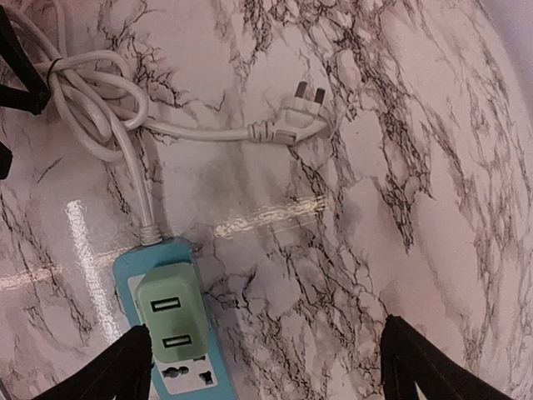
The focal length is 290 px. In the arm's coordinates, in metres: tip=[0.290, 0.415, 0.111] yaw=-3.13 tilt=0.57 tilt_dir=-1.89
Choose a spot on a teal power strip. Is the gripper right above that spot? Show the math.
Teal power strip: pixel (136, 262)
Where the gripper would land: (231, 285)
Error right in the picture ≈ -0.059 m
Error up in the picture ≈ 0.020 m
Picture right, in the arm's axes = (cos(yaw), sin(yaw)) = (cos(-3.13), sin(-3.13)) = (-1.000, -0.012)
Picture up, in the arm's axes = (-sin(yaw), cos(yaw)) = (0.012, -1.000)
Move = error right × picture right + error up × picture up = -0.059 × (-1.000, -0.012) + 0.020 × (0.012, -1.000) = (0.059, -0.019) m
New position = tip + move = (0.290, 0.415) + (0.059, -0.019) = (0.349, 0.396) m
Distance to move = √(0.059² + (-0.019)²) = 0.062 m
Lined up (within 0.02 m)? 0.062 ≥ 0.02, so no
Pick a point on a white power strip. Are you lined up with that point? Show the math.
White power strip: pixel (184, 377)
Where the gripper would land: (231, 285)
Error right in the picture ≈ -0.036 m
Error up in the picture ≈ -0.055 m
Picture right, in the arm's axes = (cos(yaw), sin(yaw)) = (cos(-3.13), sin(-3.13)) = (-1.000, -0.012)
Picture up, in the arm's axes = (-sin(yaw), cos(yaw)) = (0.012, -1.000)
Move = error right × picture right + error up × picture up = -0.036 × (-1.000, -0.012) + (-0.055) × (0.012, -1.000) = (0.035, 0.055) m
New position = tip + move = (0.290, 0.415) + (0.035, 0.055) = (0.325, 0.470) m
Distance to move = √(0.035² + 0.055²) = 0.065 m
Lined up (within 0.02 m)? 0.065 ≥ 0.02, so no
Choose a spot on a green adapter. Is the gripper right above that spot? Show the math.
Green adapter: pixel (169, 303)
Where the gripper would land: (231, 285)
Error right in the picture ≈ -0.035 m
Error up in the picture ≈ 0.008 m, after correcting for the viewing angle (in raw pixels, the point is below the landing spot)
Picture right, in the arm's axes = (cos(yaw), sin(yaw)) = (cos(-3.13), sin(-3.13)) = (-1.000, -0.012)
Picture up, in the arm's axes = (-sin(yaw), cos(yaw)) = (0.012, -1.000)
Move = error right × picture right + error up × picture up = -0.035 × (-1.000, -0.012) + 0.008 × (0.012, -1.000) = (0.035, -0.008) m
New position = tip + move = (0.290, 0.415) + (0.035, -0.008) = (0.325, 0.407) m
Distance to move = √(0.035² + (-0.008)²) = 0.036 m
Lined up (within 0.02 m)? 0.036 ≥ 0.02, so no
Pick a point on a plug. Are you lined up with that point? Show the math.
Plug: pixel (302, 117)
Where the gripper would land: (231, 285)
Error right in the picture ≈ 0.043 m
Error up in the picture ≈ 0.111 m
Picture right, in the arm's axes = (cos(yaw), sin(yaw)) = (cos(-3.13), sin(-3.13)) = (-1.000, -0.012)
Picture up, in the arm's axes = (-sin(yaw), cos(yaw)) = (0.012, -1.000)
Move = error right × picture right + error up × picture up = 0.043 × (-1.000, -0.012) + 0.111 × (0.012, -1.000) = (-0.042, -0.112) m
New position = tip + move = (0.290, 0.415) + (-0.042, -0.112) = (0.248, 0.303) m
Distance to move = √((-0.042)² + (-0.112)²) = 0.120 m
Lined up (within 0.02 m)? 0.120 ≥ 0.02, so no
